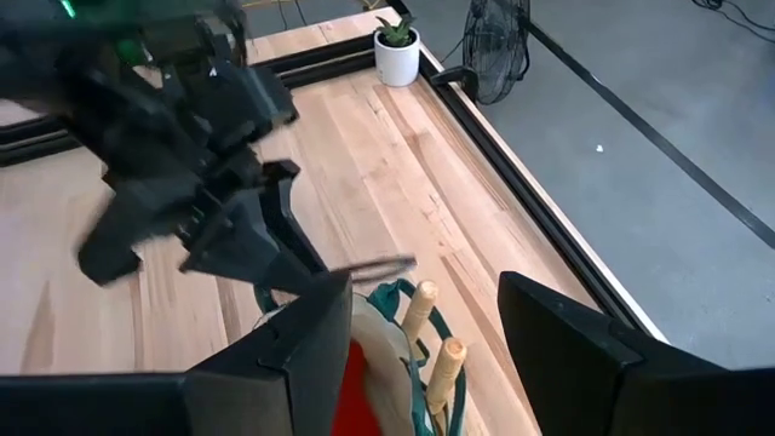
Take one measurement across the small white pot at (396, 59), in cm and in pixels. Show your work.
Real span ~ 7.3 cm
Opposite edges: (375, 57), (419, 57)
Span in pixels = 419 - 375 = 44 px
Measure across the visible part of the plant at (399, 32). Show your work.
Real span ~ 5.0 cm
Opposite edges: (380, 32), (411, 32)
Span in pixels = 411 - 380 = 31 px
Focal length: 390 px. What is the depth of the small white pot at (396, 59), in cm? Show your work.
Distance from the camera = focal length * real span / span in pixels = 390 * 7.3 / 44 = 64.7 cm
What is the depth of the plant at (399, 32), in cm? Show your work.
Distance from the camera = focal length * real span / span in pixels = 390 * 5.0 / 31 = 62.9 cm
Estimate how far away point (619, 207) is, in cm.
157.4
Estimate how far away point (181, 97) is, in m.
0.226
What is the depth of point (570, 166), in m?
1.696
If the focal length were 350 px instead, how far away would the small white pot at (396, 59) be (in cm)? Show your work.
Distance from the camera = focal length * real span / span in pixels = 350 * 7.3 / 44 = 58.1 cm
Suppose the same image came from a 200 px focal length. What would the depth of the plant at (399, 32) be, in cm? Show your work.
Distance from the camera = focal length * real span / span in pixels = 200 * 5.0 / 31 = 32.3 cm
